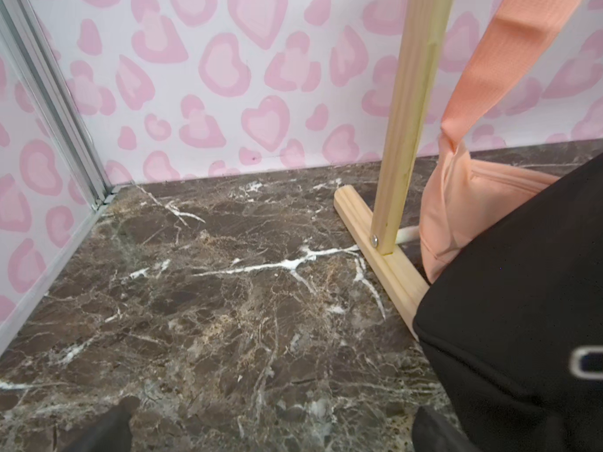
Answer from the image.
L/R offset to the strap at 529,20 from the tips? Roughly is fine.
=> right 13 centimeters
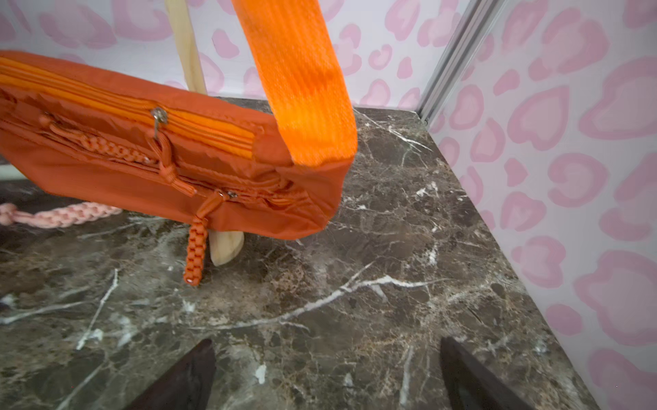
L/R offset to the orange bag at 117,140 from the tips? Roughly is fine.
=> left 17 centimeters
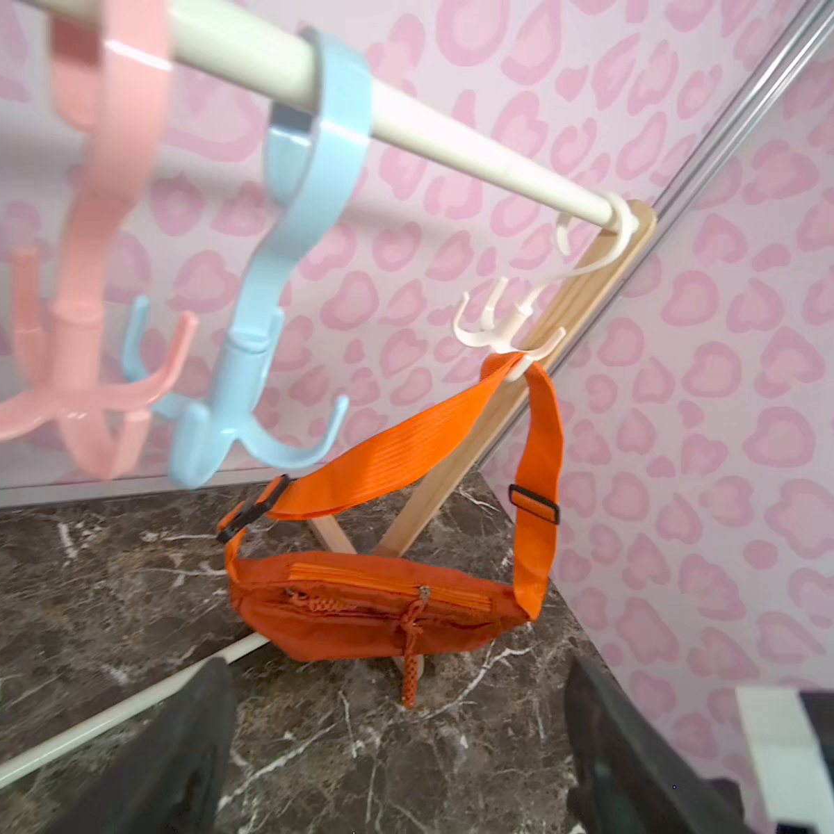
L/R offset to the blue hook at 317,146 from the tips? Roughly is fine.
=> left 2 centimeters
